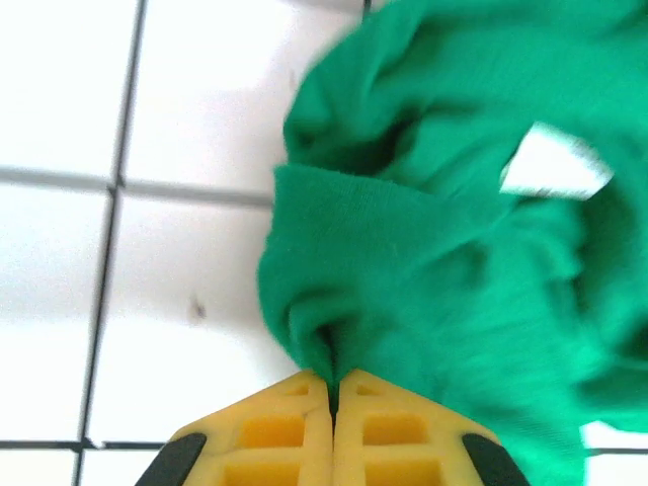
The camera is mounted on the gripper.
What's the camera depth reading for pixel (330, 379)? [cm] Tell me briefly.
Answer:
The camera sees pixel (330, 379) at a depth of 8.5 centimetres.
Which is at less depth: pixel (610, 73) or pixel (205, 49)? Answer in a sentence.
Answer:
Weighing pixel (610, 73) against pixel (205, 49) for camera distance, the nearer is pixel (610, 73).
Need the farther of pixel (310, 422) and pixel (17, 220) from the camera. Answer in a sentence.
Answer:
Between pixel (310, 422) and pixel (17, 220), the one lying at greater depth is pixel (17, 220).
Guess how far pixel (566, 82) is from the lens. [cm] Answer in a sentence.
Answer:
The distance from the camera to pixel (566, 82) comes out to 14.6 centimetres.
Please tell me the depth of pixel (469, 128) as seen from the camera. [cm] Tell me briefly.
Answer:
Along the camera's viewing axis, pixel (469, 128) is 14.5 centimetres out.
